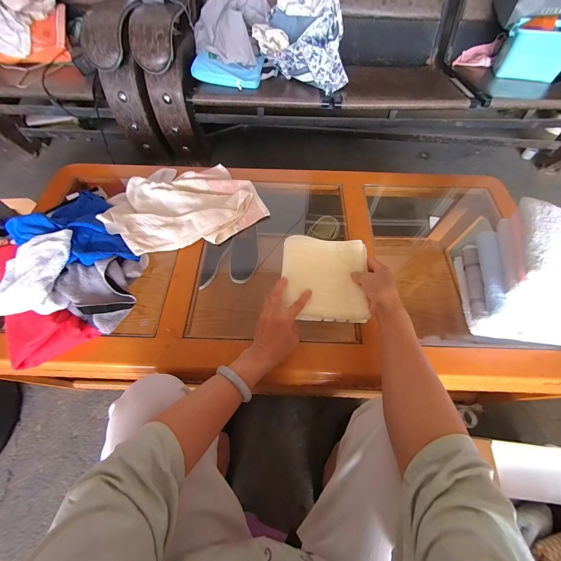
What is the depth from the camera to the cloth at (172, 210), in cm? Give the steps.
Edges: (97, 218), (259, 195)
Real size across the line of sight ≈ 40.3 cm
Size in pixels = √((259 - 97)² + (218 - 195)²) = 164 px
Focal length ≈ 250 px
Distance from the camera = focal length × real size / size in pixels = 250 × 40.3 / 164 = 61.4 cm
